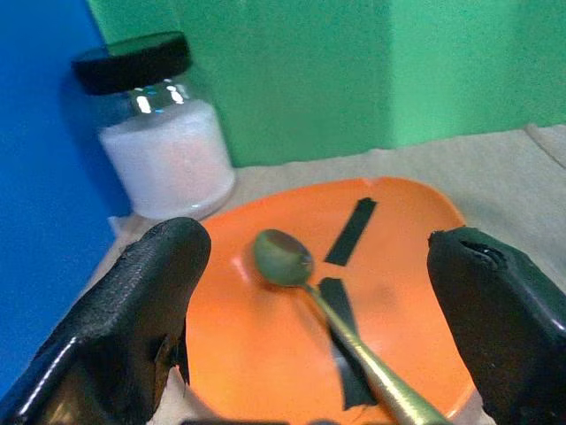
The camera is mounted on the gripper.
Question: Which is the more faraway one, the surface at (320, 61) or the spoon at (293, 266)?
A: the spoon at (293, 266)
B: the surface at (320, 61)
Answer: B

Question: How far is the surface at (470, 117) from where the picture was taken?
A: 20.5 cm
B: 37.5 cm
C: 6.1 cm
D: 11.2 cm
Answer: B

Question: The surface at (316, 298) or the surface at (171, 316), farther from camera?
A: the surface at (171, 316)
B: the surface at (316, 298)
Answer: B

Question: How far is it from the spoon at (293, 266) over to the surface at (470, 117)?
A: 48.8 cm
B: 90.2 cm
C: 26.4 cm
Answer: C

Question: what depth is the surface at (531, 135) at
A: 36.8 cm
B: 13.3 cm
C: 22.1 cm
Answer: A

Question: How far would I have to move to get from the surface at (316, 298) to the surface at (171, 316) in a straight line?
A: 16.5 cm
B: 11.2 cm
Answer: A

Question: Does the gap between the lens and the surface at (355, 223) exceed 10 cm?
A: No
B: Yes
Answer: B

